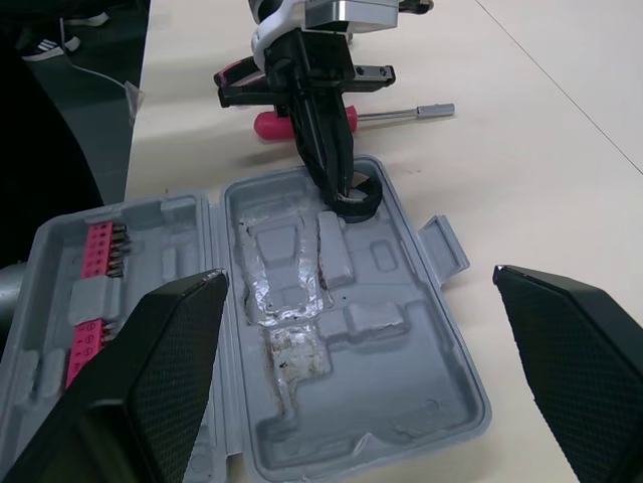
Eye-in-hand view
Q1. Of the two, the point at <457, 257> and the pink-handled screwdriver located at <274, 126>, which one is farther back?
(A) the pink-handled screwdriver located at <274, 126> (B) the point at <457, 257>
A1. A

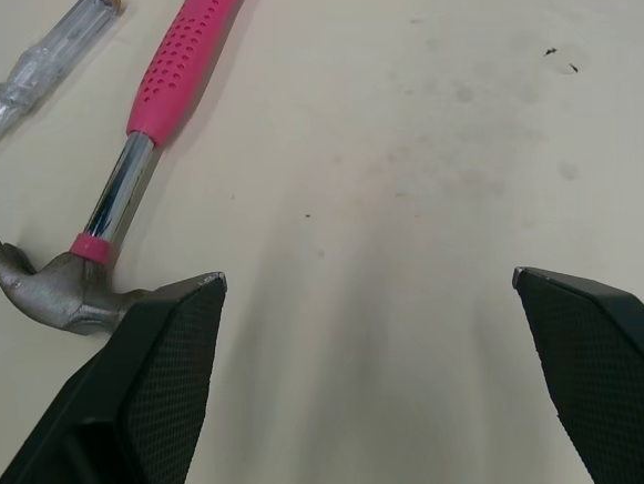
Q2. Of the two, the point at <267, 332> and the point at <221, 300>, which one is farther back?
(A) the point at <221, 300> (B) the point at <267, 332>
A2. B

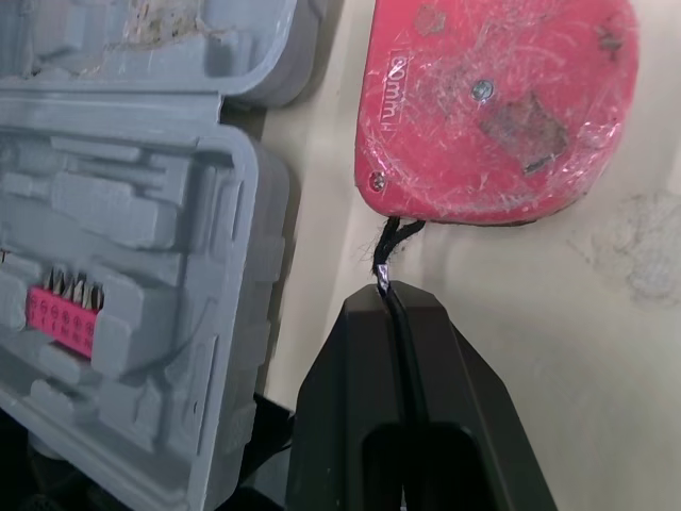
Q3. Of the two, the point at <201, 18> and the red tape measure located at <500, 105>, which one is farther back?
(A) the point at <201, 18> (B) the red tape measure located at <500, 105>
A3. A

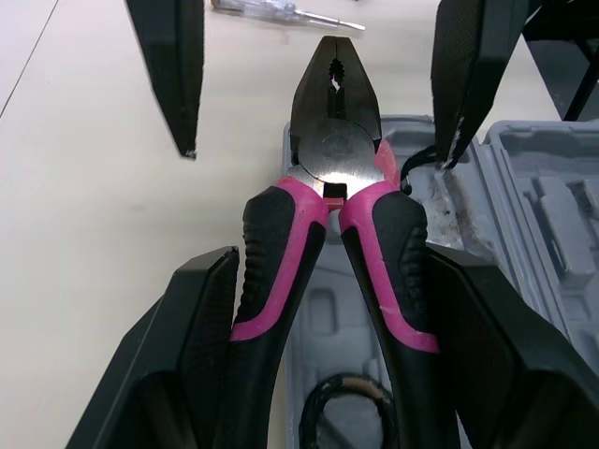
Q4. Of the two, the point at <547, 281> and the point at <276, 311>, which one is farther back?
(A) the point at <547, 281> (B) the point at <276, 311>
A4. A

